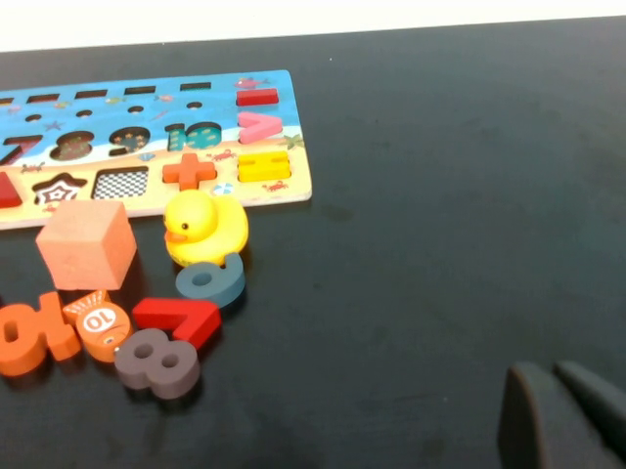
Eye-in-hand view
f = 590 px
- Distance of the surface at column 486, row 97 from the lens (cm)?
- ~44.1 cm.
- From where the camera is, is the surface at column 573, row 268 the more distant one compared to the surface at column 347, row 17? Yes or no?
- No.
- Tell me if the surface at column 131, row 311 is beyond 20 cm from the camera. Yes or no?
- Yes.
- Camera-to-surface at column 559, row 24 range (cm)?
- ~54.0 cm.
